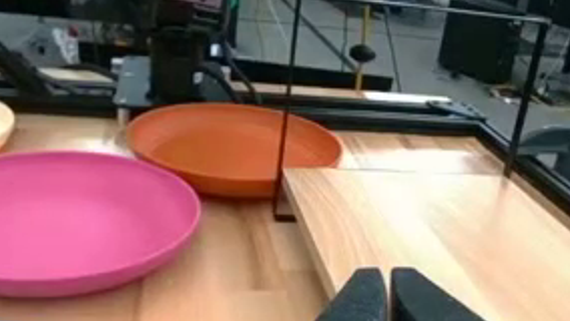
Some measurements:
Does pixel column 522, row 183 appear closer to the camera than pixel column 438, row 119 in this picture?
yes

Does pixel column 169, row 199 appear closer to the camera than pixel column 306, row 319 in this picture?
no

Does pixel column 440, row 61 appear closer to the camera than pixel column 310, row 221 in this picture?
no

How far is pixel column 566, row 239 from me, looking through this camera (centimetres)? Just the number.
45.8

Could you work out the distance between pixel column 438, row 119 and pixel column 169, row 199 (centimetres)? Just the number.
41.1

Compute the norm of the vector from pixel column 306, row 319 to pixel column 310, row 221. (in centimetres) Just the number.
6.7

